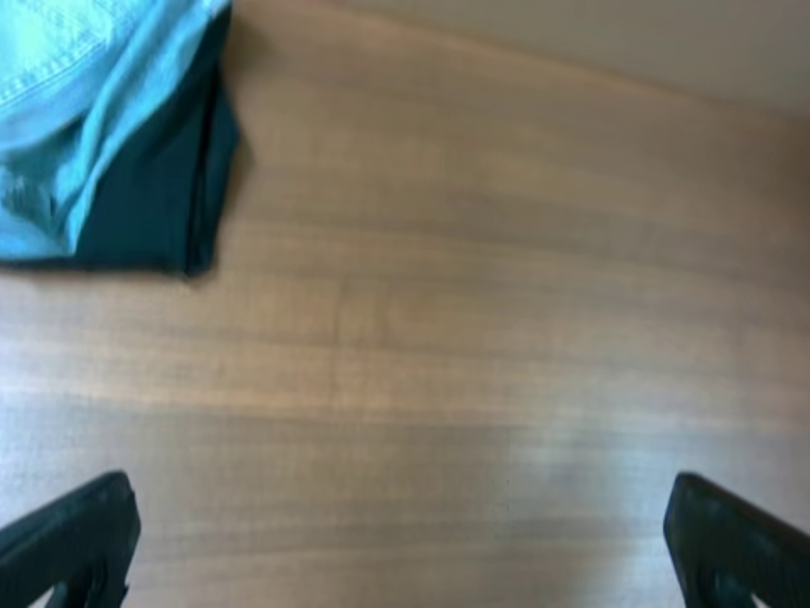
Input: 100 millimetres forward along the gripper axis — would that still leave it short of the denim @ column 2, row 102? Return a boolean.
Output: True
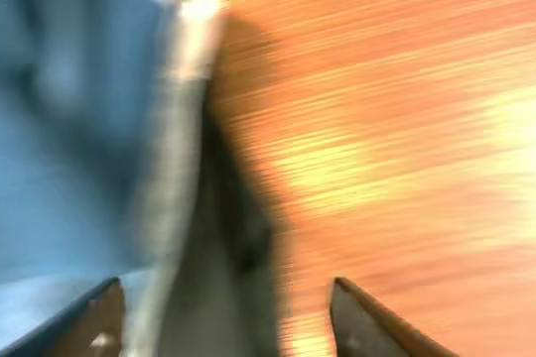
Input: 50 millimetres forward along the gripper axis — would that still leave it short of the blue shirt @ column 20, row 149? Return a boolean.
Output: True
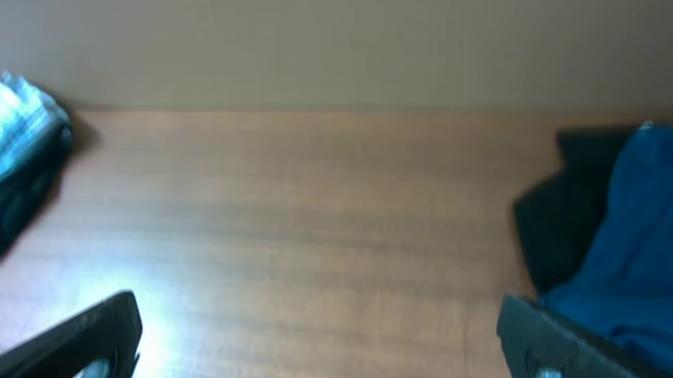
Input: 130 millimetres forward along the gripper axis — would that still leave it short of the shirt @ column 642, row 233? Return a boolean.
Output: True
